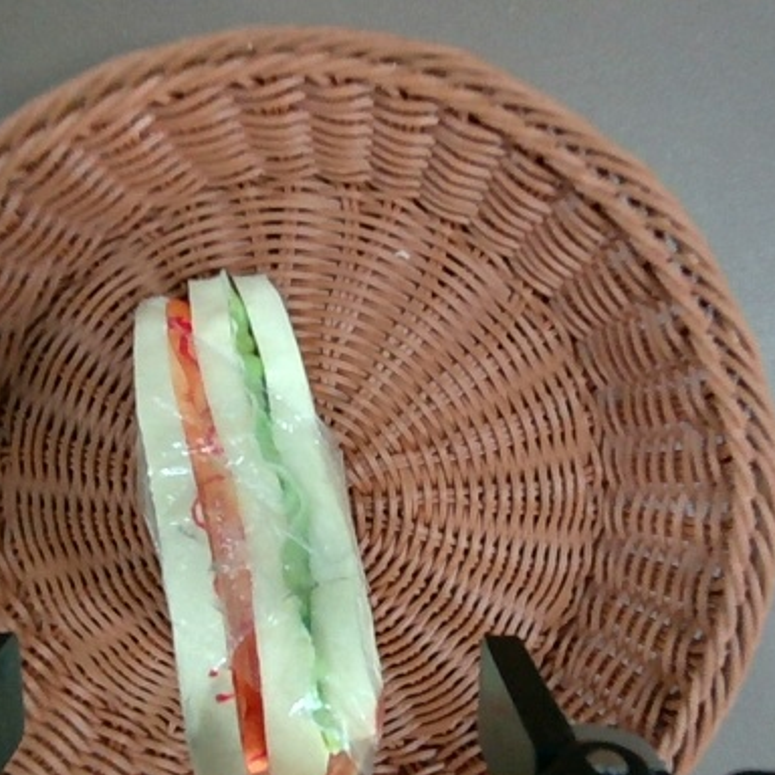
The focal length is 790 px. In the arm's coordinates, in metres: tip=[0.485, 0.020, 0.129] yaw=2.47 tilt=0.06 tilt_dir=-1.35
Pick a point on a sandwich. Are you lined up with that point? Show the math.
Sandwich: at (253, 545)
Going straight down, the gripper lands at: (266, 603)
Gap right in the image ≈ -0.004 m
Gap up in the image ≈ 0.010 m
Image right, in the arm's axes = (cos(yaw), sin(yaw)) = (cos(2.47), sin(2.47)) = (-0.783, 0.622)
Image up, in the arm's axes = (-sin(yaw), cos(yaw)) = (-0.622, -0.783)
Move = gap right * image right + gap up * image up = -0.004 * (-0.783, 0.622) + 0.010 * (-0.622, -0.783) = (-0.003, -0.010) m
New position = tip + move = (0.485, 0.020) + (-0.003, -0.010) = (0.482, 0.010) m
Distance to move = sqrt((-0.003)^2 + (-0.010)^2) = 0.010 m
Lined up (within 0.02 m)? 0.010 < 0.02, so yes
